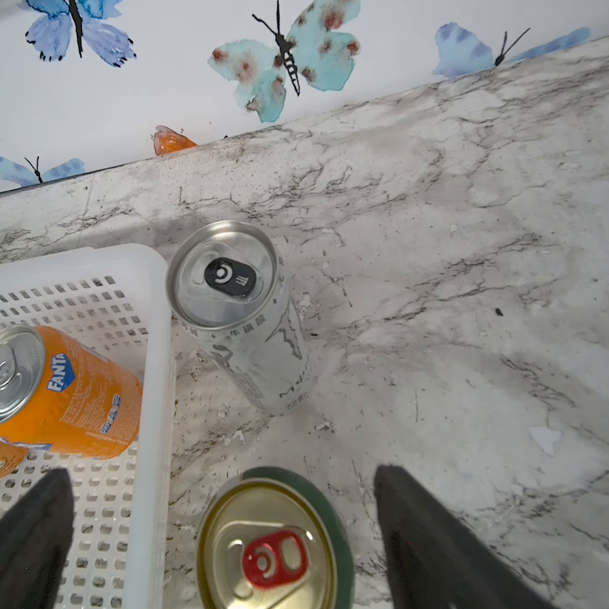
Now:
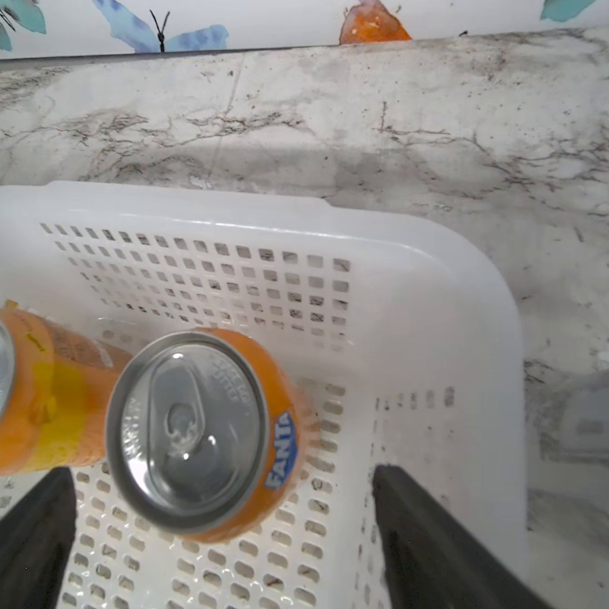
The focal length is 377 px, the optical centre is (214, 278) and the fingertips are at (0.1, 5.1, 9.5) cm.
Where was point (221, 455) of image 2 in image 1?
[22, 380]
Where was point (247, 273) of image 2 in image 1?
[70, 302]
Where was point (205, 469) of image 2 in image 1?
[14, 390]
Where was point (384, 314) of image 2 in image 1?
[151, 302]
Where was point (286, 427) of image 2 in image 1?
[62, 359]
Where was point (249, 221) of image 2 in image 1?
[54, 268]
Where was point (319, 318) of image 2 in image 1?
[125, 321]
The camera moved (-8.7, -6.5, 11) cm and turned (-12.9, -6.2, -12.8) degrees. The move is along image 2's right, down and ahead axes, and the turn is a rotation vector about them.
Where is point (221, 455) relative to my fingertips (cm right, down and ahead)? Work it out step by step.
Match in image 1: (22, 380)
Lens distortion: small
With the camera's turn undone = (22, 380) rotated by (12.9, 6.2, 12.8) degrees = (67, 254)
Disparity in y = 254 − 455 = -201 px
Pixels from centre = 254 − 278 = -24 px
Depth = (focal length × move down − pixels from centre × move ahead) / disparity = (377 × (-6.5) − (-24) × 11) / (-201) = (-2450.5 − (-264)) / (-201) = -2186.5 / (-201) = 10.9 cm
Right of the camera ≈ 0.2 cm
Down from the camera ≈ 4.8 cm
From the fingertips = (right, down, depth) − fingertips = (0.2, 4.8, 10.9) − (0.1, 5.1, 9.5) = (0.1, -0.3, 1.4) cm
If I closed now, would that point be between the fingertips? maybe
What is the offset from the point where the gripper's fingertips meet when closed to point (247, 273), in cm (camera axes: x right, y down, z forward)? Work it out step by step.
Match in image 1: (70, 302)
Lens distortion: small
With the camera's turn undone = (70, 302) rotated by (12.9, 6.2, 12.8) degrees = (120, 190)
Disparity in x = 120 − 247 = -127 px
Pixels from centre = 120 − 214 = -94 px
Depth = (focal length × move right − pixels from centre × move ahead) / disparity = (377 × (-8.7) − (-94) × 11) / (-127) = (-3279.9 − (-1034)) / (-127) = -2245.9 / (-127) = 17.7 cm
Right of the camera = (x − centre x) × depth / focal length = (247 − 214) × 17.7 / 377 = 1.5 cm
Down from the camera = (y − centre y) × depth / focal length = (273 − 278) × 17.7 / 377 = -0.2 cm
From the fingertips = (right, down, depth) − fingertips = (1.5, -0.2, 17.7) − (0.1, 5.1, 9.5) = (1.4, -5.3, 8.2) cm
If I closed now, would that point be between the fingertips? no
